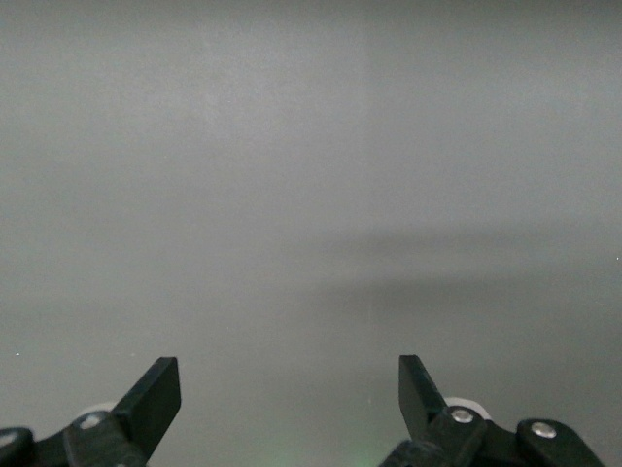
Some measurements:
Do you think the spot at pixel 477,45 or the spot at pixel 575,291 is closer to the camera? spot at pixel 477,45
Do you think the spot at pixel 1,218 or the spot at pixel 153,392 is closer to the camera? spot at pixel 153,392
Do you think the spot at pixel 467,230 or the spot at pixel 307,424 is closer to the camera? spot at pixel 467,230
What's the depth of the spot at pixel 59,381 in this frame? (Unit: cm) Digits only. 62.1
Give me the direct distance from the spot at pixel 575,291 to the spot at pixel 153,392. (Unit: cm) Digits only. 63.1
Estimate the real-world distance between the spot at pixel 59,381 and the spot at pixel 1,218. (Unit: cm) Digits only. 27.9
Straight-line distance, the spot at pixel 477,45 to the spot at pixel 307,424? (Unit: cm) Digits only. 62.6
